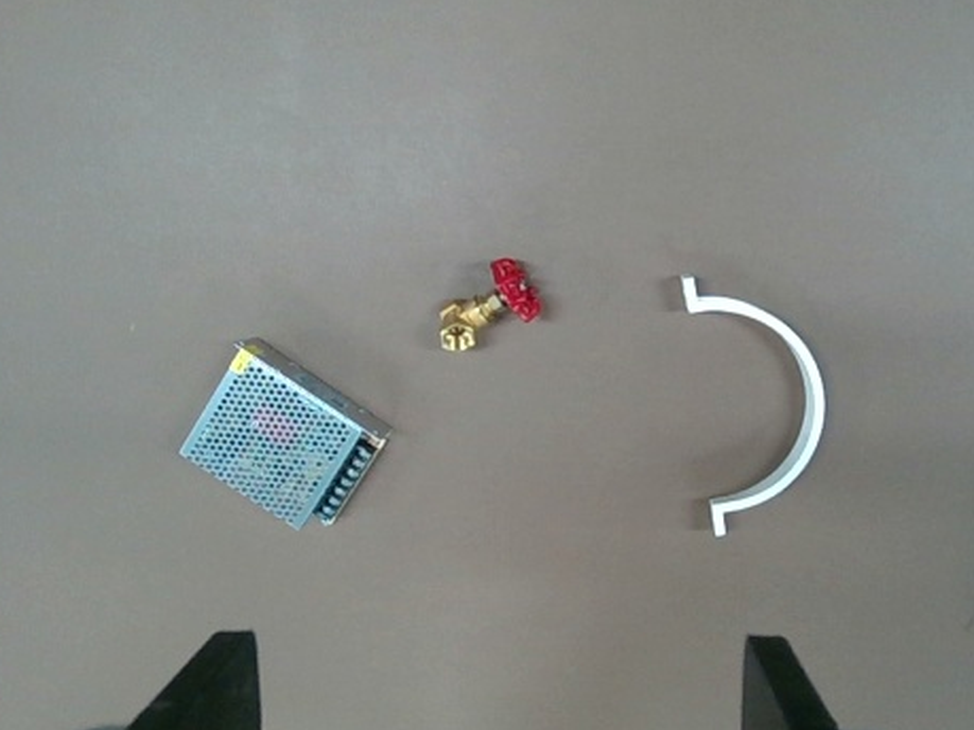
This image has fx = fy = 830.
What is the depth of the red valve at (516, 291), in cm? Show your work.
Real size ~ 5.0 cm
Edge pixels: (498, 258), (532, 320)
Apparent size = sqrt((532 - 498)**2 + (320 - 258)**2) = 71 px
Depth = focal length * real size / apparent size = 830 * 5.0 / 71 = 58.5 cm
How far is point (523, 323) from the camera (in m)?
0.631
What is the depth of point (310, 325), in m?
0.640
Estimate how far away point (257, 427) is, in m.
0.627
